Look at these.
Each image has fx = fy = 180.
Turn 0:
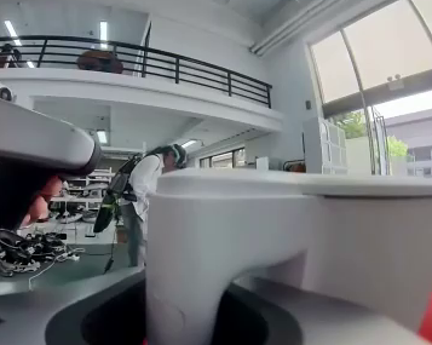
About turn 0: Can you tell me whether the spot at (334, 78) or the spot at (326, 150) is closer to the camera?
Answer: the spot at (326, 150)
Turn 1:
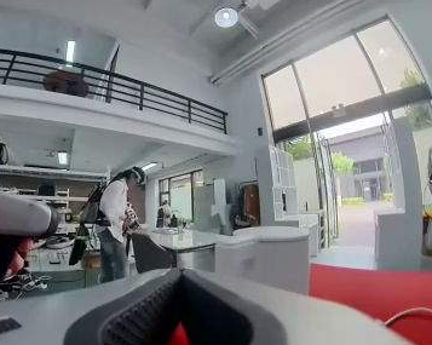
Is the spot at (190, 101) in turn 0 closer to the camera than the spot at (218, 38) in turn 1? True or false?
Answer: true
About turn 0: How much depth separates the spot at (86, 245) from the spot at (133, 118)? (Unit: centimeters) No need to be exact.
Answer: 118 centimetres
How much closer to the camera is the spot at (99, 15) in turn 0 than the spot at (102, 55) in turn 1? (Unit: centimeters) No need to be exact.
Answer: 72 centimetres
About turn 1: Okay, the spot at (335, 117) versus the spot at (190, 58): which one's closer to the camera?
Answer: the spot at (335, 117)
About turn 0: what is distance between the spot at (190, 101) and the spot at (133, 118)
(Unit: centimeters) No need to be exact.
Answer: 121 centimetres
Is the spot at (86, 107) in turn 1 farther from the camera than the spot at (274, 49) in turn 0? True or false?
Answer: false
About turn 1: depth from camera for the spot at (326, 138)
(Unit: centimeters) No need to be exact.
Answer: 346 centimetres
